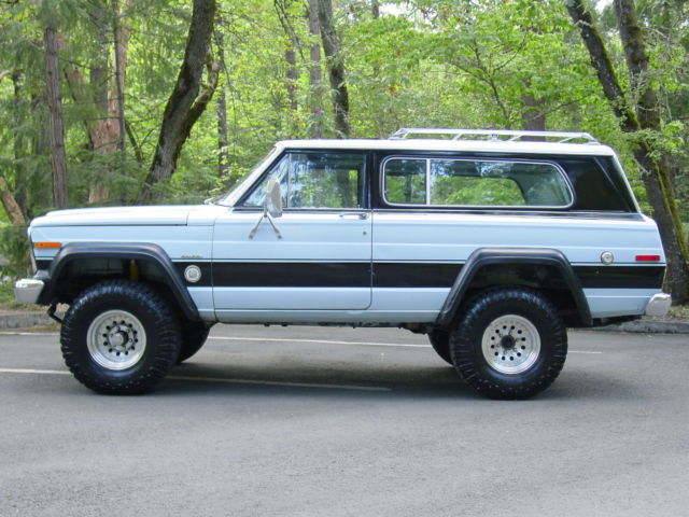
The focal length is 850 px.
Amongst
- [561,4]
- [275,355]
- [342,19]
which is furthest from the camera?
[342,19]

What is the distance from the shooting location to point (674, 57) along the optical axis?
13.9 metres

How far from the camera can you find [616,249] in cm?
722

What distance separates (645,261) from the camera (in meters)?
7.26

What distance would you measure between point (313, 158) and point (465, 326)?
1.94 m

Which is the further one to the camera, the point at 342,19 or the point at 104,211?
the point at 342,19

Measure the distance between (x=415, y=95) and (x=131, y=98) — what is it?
589cm

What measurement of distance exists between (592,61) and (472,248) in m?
8.24

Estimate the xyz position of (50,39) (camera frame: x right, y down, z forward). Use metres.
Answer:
(-4.37, -3.25, 12.64)

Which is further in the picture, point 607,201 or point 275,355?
point 275,355

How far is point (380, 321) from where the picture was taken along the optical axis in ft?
23.9

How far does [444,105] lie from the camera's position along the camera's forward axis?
1822 cm

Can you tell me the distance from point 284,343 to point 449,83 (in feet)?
38.4

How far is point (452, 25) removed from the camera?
47.2 feet

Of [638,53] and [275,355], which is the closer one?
[275,355]

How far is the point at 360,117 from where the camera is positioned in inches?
715

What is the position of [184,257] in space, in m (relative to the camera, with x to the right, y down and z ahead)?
(-1.33, 0.00, 7.07)

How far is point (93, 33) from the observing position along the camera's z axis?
14.0 meters

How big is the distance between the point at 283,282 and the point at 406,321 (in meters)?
1.11

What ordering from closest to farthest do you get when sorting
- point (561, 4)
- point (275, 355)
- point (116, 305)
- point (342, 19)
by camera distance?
point (116, 305) → point (275, 355) → point (561, 4) → point (342, 19)

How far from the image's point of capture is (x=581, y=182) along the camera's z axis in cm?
747

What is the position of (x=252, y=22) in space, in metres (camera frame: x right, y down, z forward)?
(-1.75, -4.48, 16.16)

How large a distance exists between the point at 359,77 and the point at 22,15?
21.3 ft
